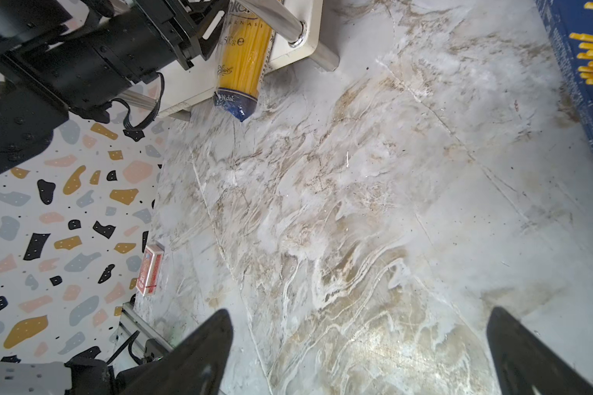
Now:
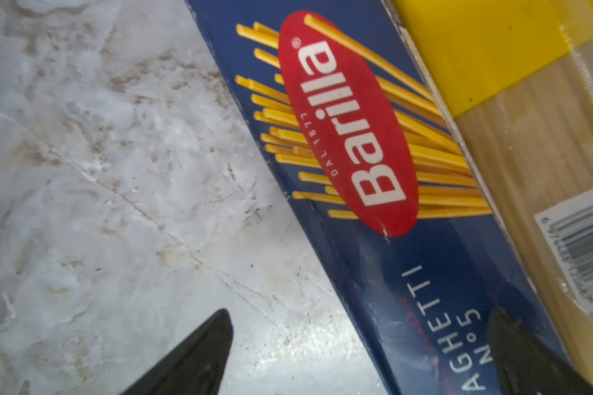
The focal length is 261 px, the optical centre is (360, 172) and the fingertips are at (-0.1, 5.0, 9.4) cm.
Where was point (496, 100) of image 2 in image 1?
out of view
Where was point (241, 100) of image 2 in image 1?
[571, 46]
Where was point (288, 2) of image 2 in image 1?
out of view
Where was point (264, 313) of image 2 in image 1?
[511, 202]
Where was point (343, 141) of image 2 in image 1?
out of view
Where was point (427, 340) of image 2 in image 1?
out of view
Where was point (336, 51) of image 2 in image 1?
out of view
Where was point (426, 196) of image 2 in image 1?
out of view
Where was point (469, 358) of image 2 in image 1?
out of view
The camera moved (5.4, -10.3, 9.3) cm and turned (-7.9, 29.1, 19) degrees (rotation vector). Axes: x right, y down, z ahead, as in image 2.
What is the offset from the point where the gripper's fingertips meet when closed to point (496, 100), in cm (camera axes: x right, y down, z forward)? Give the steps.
Same point in image 1: out of view, so can't triangulate
Estimated depth ≈ 9.7 cm
Right of the camera ≈ 5.1 cm
Down from the camera ≈ -2.5 cm
Offset = (right, down, depth) - fingertips = (5.1, -2.5, 9.7) - (-0.1, 5.0, 9.4) = (5.2, -7.5, 0.3) cm
Between the fingers? no
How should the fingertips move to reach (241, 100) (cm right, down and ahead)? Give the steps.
Same point in image 1: (571, 46)
Lens distortion: small
With the camera's turn undone = (571, 46) rotated by (7.9, -29.1, -19) degrees = (368, -8)
Parallax in x = 368 - 241 = 127 px
Pixels from centre = 368 - 360 = 8 px
Depth = (focal length × move right - pixels from centre × move ahead) / parallax = (261 × 5.4 - 8 × 9.3) / 127 = (1409.4 - 74.4) / 127 = 1335 / 127 = 10.5 cm
Right of the camera = (x - centre x) × depth / focal length = (241 - 360) × 10.5 / 261 = -4.8 cm
Down from the camera = (y - centre y) × depth / focal length = (100 - 172) × 10.5 / 261 = -2.9 cm
Offset = (right, down, depth) - fingertips = (-4.8, -2.9, 10.5) - (-0.1, 5.0, 9.4) = (-4.7, -7.9, 1.1) cm
Between the fingers? no
